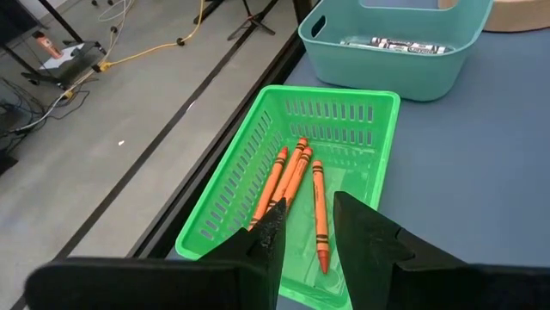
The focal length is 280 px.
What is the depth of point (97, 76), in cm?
237.9
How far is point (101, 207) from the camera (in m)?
1.436
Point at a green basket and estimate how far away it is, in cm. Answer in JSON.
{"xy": [345, 119], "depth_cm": 23.0}
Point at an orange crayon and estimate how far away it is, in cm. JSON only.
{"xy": [321, 225], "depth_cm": 20.7}
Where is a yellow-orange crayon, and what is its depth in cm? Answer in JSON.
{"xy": [302, 142], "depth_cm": 25.6}
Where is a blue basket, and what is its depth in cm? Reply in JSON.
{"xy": [417, 76], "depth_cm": 23.1}
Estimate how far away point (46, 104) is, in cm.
232.5
